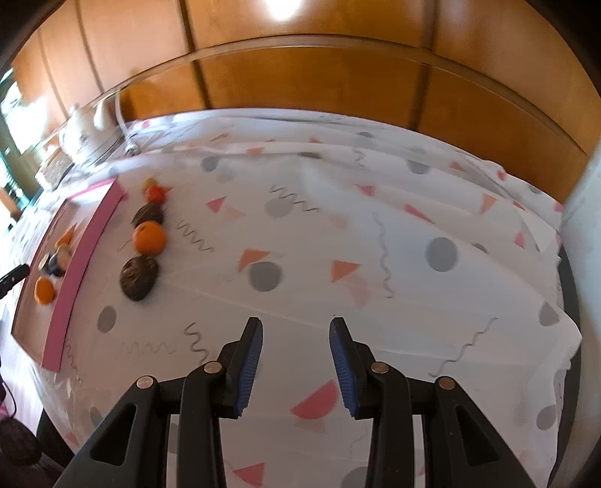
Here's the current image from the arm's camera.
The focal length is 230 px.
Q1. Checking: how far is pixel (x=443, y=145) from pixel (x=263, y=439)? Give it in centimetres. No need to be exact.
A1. It comes to 43 centimetres.

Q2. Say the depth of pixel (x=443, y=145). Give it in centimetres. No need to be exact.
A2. Looks like 27 centimetres.

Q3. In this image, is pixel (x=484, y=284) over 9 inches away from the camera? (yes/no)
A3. No.

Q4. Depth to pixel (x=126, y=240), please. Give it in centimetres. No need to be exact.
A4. Approximately 24 centimetres.

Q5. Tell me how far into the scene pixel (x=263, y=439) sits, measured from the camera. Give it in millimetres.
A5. Pixel (x=263, y=439) sits about 132 millimetres away.

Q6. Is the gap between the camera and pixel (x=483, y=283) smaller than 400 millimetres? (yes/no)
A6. Yes.

